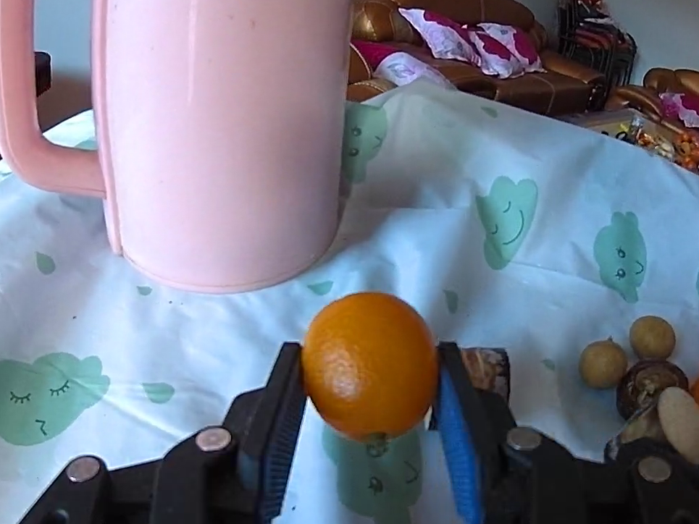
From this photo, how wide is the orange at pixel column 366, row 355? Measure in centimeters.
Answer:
The orange at pixel column 366, row 355: about 3.3 centimeters.
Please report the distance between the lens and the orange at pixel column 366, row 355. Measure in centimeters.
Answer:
About 10.0 centimeters from the camera.
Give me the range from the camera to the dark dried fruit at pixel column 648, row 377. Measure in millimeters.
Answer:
The camera is 171 millimeters from the dark dried fruit at pixel column 648, row 377.
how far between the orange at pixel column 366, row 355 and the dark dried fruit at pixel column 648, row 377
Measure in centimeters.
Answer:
They're about 15.4 centimeters apart.
